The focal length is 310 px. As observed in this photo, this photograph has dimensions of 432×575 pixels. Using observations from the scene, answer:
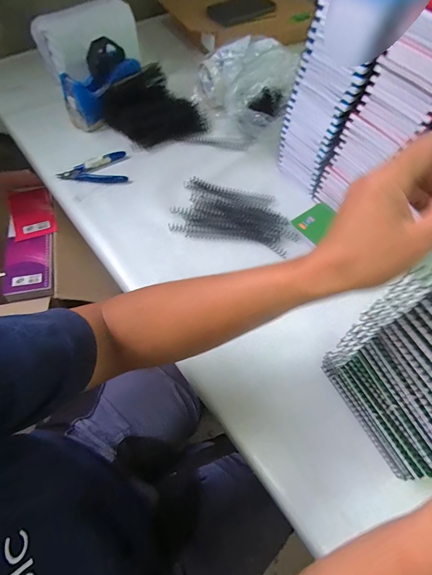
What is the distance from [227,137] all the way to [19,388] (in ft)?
1.863

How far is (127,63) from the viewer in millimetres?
591

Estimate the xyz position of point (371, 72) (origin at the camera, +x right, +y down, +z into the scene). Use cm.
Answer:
(18.7, -25.9, 37.3)

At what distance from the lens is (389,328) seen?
0.297 metres

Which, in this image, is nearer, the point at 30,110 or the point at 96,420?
the point at 96,420

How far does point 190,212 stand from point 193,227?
1.16 inches

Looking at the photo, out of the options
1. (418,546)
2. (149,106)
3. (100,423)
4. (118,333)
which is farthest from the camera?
(149,106)

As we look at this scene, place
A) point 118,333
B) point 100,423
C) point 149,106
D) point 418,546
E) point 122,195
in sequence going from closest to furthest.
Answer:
point 418,546, point 118,333, point 100,423, point 122,195, point 149,106

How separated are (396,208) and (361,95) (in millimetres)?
287

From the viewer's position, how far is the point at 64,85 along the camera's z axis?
0.558 m

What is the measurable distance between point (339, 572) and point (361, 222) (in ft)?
0.820

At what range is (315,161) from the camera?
503 millimetres

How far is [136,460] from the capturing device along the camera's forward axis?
480 millimetres

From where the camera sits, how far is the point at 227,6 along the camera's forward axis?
2.481 feet

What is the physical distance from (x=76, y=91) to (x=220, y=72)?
0.916ft

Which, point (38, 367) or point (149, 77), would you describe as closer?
point (38, 367)

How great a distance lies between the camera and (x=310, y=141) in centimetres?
50.4

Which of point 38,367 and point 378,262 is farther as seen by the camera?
point 38,367

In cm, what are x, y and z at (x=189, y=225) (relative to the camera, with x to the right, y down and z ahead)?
(-4.5, -10.4, 51.5)

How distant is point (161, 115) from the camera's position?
616 millimetres

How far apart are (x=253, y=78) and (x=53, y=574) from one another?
690 millimetres

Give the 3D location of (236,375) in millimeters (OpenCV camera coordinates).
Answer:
(25, 110, 386)

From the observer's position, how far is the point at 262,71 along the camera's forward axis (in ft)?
1.815
